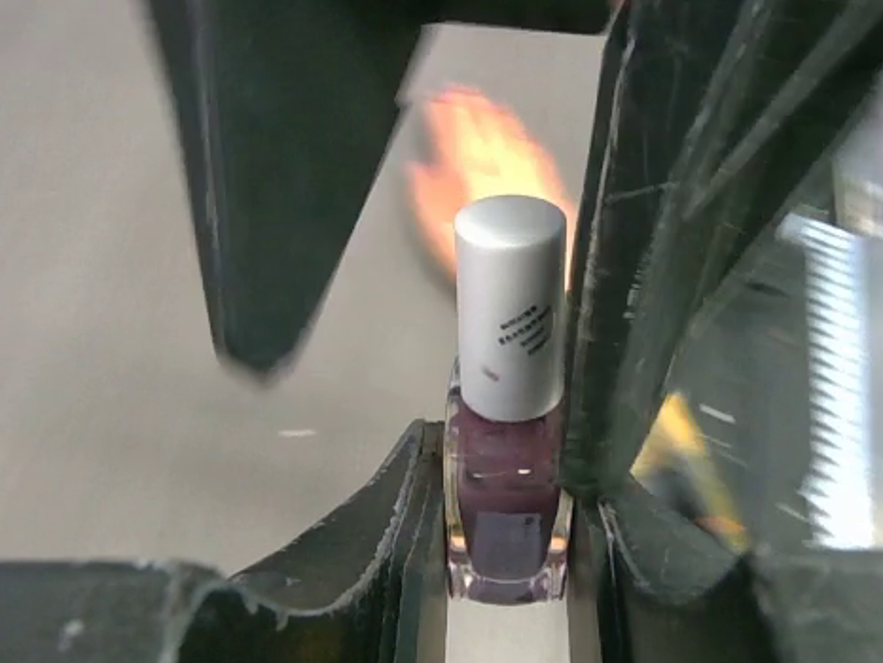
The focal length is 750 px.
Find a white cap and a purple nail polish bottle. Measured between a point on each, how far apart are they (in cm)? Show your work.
White cap: pixel (510, 237), depth ≈ 9.4 cm
Purple nail polish bottle: pixel (506, 502), depth ≈ 10.9 cm
Difference in the image plane ≈ 3.7 cm
Depth difference = 10.9 - 9.4 = 1.5 cm
Total distance = sqrt(difference in the image plane^2 + depth difference^2) = sqrt(3.7^2 + 1.5^2) = 4.0 cm
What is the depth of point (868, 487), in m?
0.434
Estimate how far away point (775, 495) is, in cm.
41.8
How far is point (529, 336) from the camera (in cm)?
10.3
